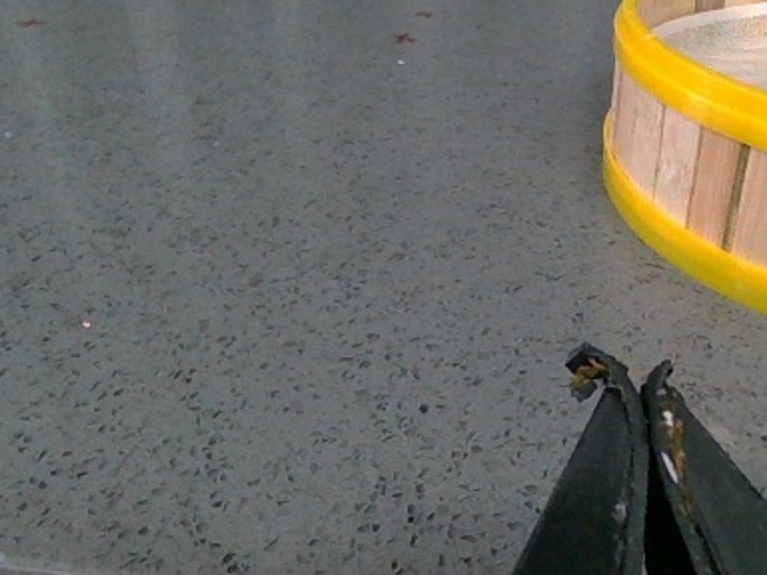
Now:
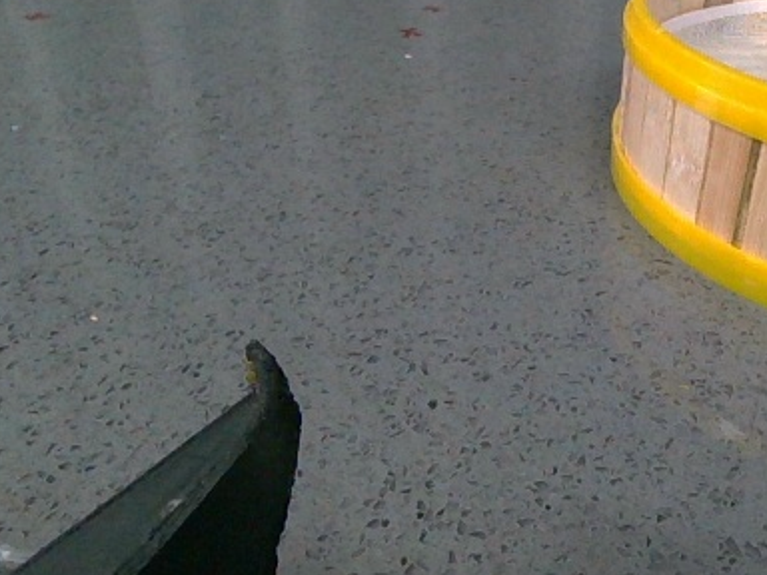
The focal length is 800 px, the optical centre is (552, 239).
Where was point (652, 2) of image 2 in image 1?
[642, 8]
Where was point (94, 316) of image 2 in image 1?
[87, 322]
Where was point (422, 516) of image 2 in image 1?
[412, 520]
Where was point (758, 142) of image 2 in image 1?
[746, 147]
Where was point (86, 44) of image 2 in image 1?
[80, 51]
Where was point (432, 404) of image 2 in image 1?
[423, 408]
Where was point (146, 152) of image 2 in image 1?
[139, 159]
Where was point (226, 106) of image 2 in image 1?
[219, 112]
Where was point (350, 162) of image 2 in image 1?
[343, 168]
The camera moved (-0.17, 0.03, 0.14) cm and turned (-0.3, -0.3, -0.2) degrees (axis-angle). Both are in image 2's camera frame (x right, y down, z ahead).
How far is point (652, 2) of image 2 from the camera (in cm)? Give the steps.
Same point in image 1: (642, 8)
Lens distortion: small
With the camera's turn undone = (642, 8) rotated by (0.3, 0.3, 0.2) degrees = (647, 4)
Shift in x = 647 − 652 = -5 px, too small to triangulate
Estimated depth ≈ 31.0 cm
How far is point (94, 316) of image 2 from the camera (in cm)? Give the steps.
Same point in image 1: (87, 322)
Lens distortion: small
With the camera's turn undone = (87, 322) rotated by (0.3, 0.3, 0.2) degrees = (93, 316)
Shift in x = 93 − 94 = -1 px, too small to triangulate
Estimated depth ≈ 22.6 cm
